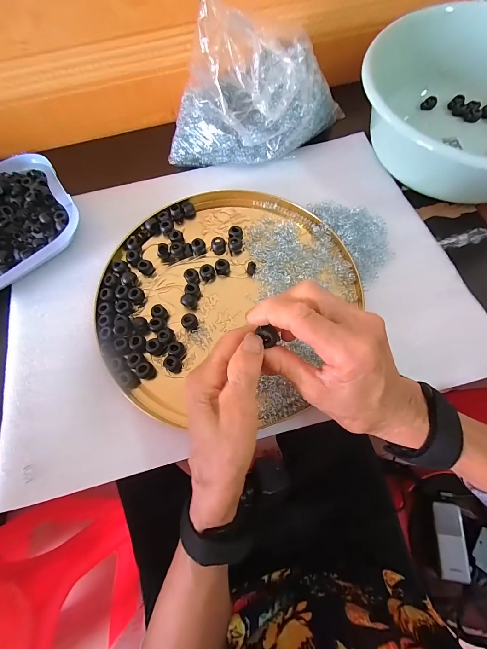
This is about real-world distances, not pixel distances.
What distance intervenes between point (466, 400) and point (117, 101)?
124.1 cm

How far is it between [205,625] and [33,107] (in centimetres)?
61.6

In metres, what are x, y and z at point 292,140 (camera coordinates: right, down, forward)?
(0.066, -0.246, 0.369)

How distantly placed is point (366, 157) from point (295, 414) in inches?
14.47

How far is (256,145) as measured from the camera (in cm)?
35.7

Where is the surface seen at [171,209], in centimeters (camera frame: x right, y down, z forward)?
(-9.1, -14.6, 35.0)

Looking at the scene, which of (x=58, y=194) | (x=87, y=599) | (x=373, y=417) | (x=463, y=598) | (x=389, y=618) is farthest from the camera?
(x=87, y=599)

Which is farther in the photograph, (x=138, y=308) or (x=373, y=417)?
(x=138, y=308)

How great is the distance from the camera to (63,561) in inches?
19.96

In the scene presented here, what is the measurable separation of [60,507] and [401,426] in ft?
3.286

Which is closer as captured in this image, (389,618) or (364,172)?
(389,618)

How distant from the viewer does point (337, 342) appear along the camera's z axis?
169mm

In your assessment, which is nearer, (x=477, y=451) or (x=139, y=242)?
(x=477, y=451)

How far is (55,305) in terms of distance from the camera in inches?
12.79

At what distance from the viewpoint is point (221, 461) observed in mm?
181

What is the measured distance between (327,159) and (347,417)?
383mm

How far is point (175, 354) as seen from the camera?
0.950 ft

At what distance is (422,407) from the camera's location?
20.2cm

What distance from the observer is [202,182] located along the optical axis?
41.3 cm

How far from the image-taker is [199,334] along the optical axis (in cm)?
30.6

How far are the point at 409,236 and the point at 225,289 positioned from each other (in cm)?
23.2

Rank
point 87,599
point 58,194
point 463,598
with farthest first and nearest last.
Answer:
point 87,599
point 463,598
point 58,194

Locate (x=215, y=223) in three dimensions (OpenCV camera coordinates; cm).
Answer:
(-3.7, -13.2, 35.8)
